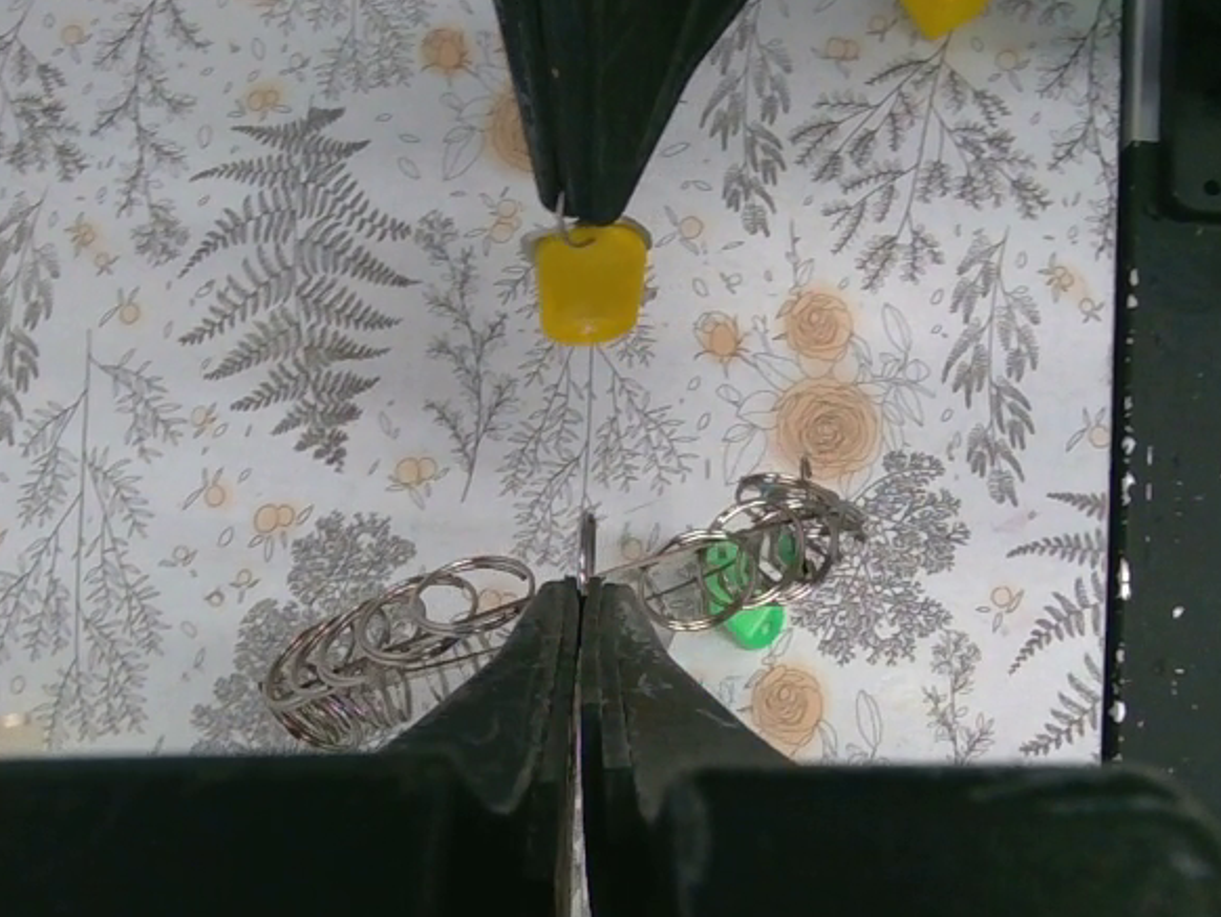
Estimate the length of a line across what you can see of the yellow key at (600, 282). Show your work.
True size ≈ 2.0 cm
Edges: (540, 290), (642, 277)
Size in pixels = √((642 − 540)² + (290 − 277)²) = 103 px
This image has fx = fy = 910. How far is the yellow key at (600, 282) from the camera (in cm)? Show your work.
Distance = focal length × true size / size in pixels = 910 × 2.0 / 103 = 17.7 cm
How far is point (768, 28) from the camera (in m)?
0.377
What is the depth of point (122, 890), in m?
0.030
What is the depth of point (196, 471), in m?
0.364
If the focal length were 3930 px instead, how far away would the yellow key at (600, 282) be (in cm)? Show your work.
Distance = focal length × true size / size in pixels = 3930 × 2.0 / 103 = 76.3 cm
